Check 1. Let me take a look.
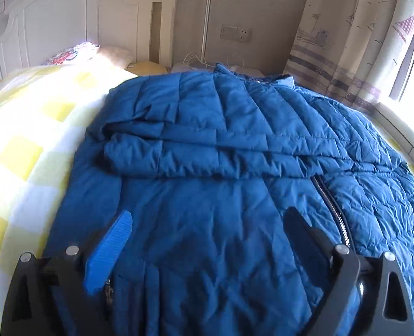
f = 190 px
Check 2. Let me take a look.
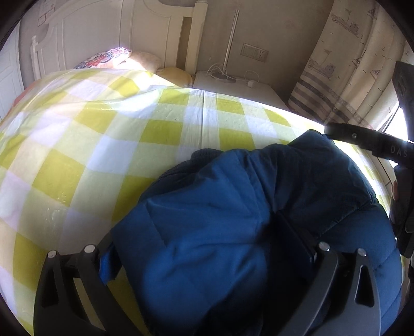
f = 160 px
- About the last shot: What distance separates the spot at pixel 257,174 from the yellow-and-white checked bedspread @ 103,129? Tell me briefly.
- From the spot at pixel 257,174 to the yellow-and-white checked bedspread @ 103,129 it is 21.2 cm.
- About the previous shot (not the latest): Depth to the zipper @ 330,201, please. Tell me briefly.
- The range from the camera to the zipper @ 330,201 is 17.1 cm.
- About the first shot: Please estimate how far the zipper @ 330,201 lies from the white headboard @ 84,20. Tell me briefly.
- The distance of the zipper @ 330,201 from the white headboard @ 84,20 is about 129.7 cm.
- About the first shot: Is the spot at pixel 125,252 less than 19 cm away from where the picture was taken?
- Yes
